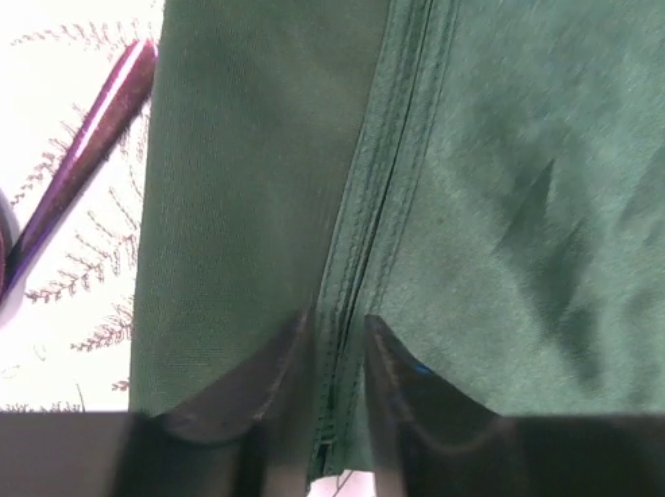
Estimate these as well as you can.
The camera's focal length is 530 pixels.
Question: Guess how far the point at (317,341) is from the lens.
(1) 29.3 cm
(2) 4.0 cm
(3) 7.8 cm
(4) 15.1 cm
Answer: 4

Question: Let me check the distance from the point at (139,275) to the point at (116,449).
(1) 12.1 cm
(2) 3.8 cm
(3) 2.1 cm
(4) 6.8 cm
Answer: 1

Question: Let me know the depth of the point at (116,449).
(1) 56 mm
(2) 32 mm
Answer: 2

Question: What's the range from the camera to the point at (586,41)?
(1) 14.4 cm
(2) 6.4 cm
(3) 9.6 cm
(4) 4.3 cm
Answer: 1

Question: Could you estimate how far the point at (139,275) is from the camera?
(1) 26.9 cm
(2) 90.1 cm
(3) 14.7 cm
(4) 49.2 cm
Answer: 3

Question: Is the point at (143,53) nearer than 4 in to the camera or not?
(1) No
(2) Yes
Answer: 1

